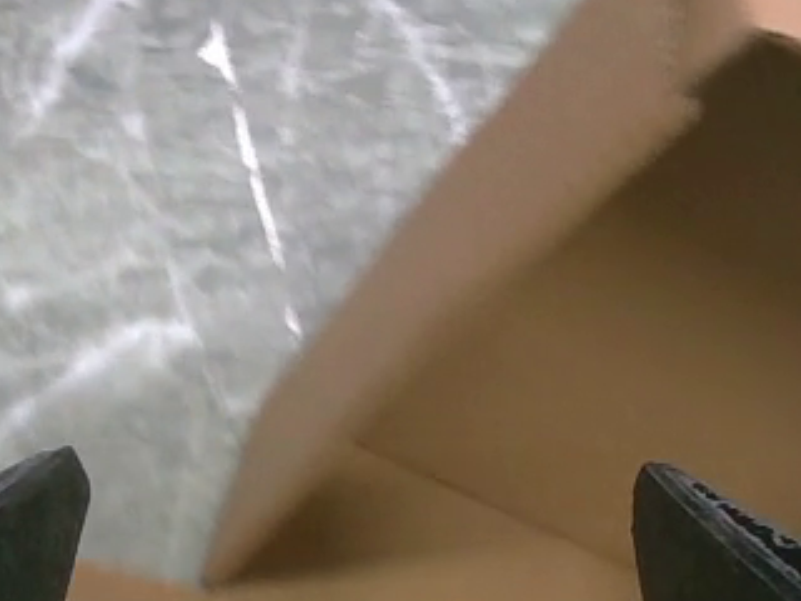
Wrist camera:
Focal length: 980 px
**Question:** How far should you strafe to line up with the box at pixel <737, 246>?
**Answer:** right 7.7 centimetres

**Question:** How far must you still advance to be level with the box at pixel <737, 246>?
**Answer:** 6.8 centimetres

